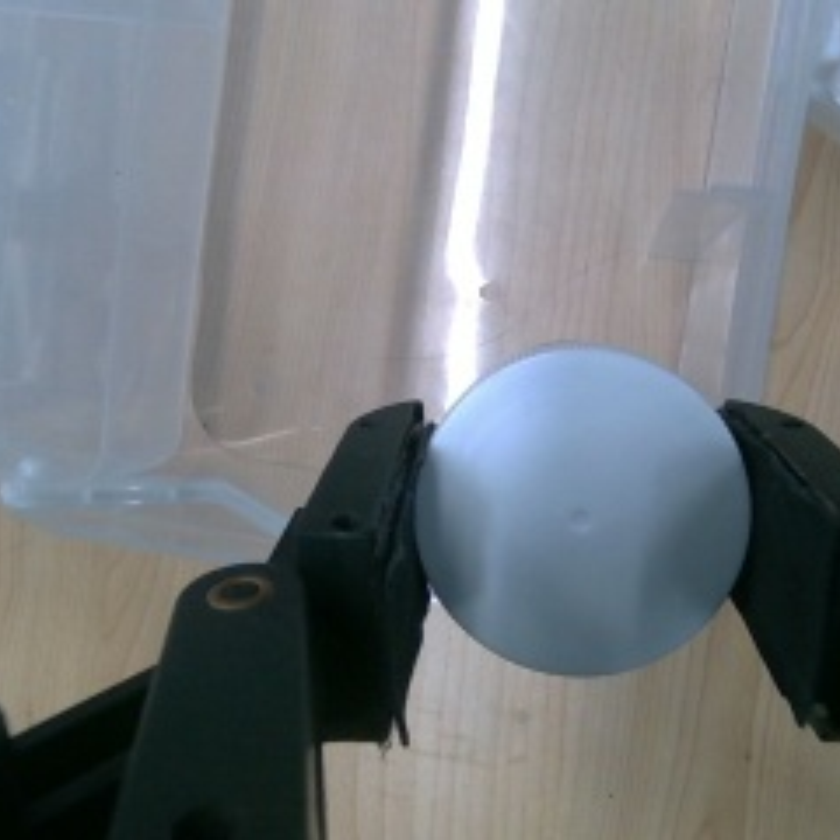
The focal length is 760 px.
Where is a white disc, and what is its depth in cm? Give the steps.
Pixel: (582, 495)
Edge pixels: (418, 511), (747, 511)
Span in pixels = 747 - 418 = 329 px
Actual span ≈ 3.8 cm
Depth = focal length * actual span / span in pixels = 760 * 3.8 / 329 = 8.8 cm
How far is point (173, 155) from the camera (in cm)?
27.5
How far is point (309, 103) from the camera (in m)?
0.268
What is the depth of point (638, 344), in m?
0.260
